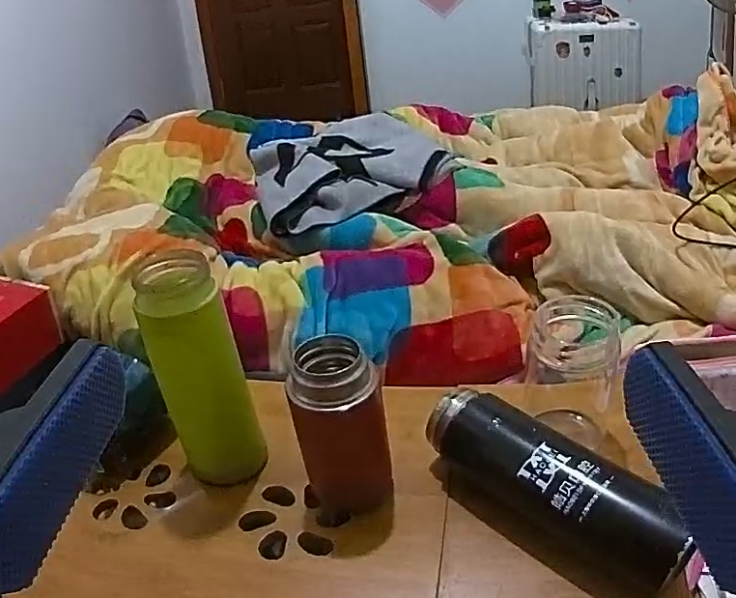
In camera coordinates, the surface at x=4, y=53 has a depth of 155.9 cm.
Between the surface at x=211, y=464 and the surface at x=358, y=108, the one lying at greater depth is the surface at x=358, y=108.
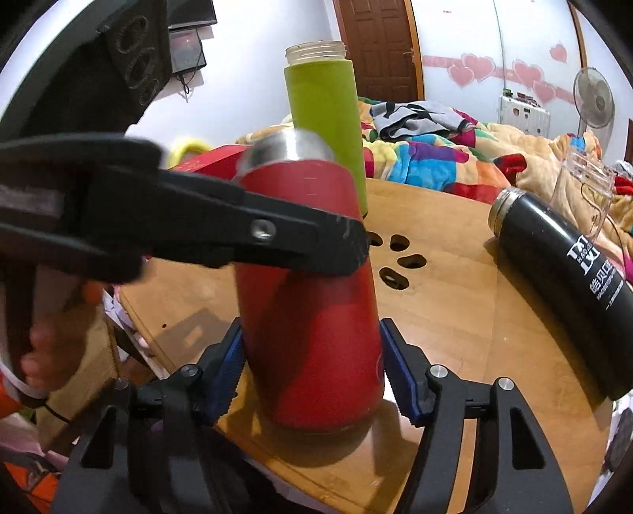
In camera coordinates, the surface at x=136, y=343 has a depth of 42.7 cm.
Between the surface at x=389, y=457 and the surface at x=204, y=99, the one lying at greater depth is the surface at x=204, y=99.
